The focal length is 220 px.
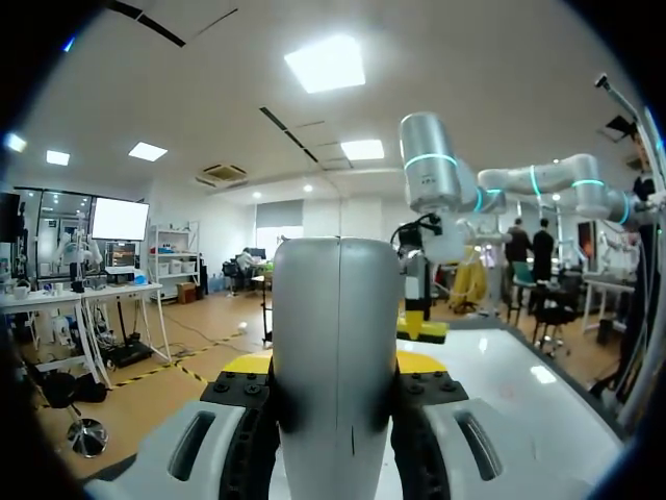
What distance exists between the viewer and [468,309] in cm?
322.5

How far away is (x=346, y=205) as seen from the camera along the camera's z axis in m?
5.122

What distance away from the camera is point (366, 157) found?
337.5cm

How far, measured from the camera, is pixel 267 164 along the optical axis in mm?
3575

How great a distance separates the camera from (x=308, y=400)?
0.225ft

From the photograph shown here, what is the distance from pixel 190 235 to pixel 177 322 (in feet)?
7.878

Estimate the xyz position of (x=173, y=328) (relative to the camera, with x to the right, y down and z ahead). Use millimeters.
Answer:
(-2197, 944, 2222)

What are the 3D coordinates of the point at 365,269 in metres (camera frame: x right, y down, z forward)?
(0.009, 0.004, 0.075)

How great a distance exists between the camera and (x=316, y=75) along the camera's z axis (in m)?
1.418

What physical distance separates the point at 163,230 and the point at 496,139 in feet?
19.263

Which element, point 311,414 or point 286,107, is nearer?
point 311,414

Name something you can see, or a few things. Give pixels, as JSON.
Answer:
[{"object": "whiteboard", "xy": [520, 386]}]

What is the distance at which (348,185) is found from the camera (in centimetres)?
462.6

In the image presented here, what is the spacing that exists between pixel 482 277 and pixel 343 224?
3.239m

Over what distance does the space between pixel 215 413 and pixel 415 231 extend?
0.338 metres

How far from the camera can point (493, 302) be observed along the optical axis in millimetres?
1857

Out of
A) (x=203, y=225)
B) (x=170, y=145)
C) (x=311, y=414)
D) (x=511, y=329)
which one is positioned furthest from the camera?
(x=203, y=225)

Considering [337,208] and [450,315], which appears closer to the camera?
[450,315]
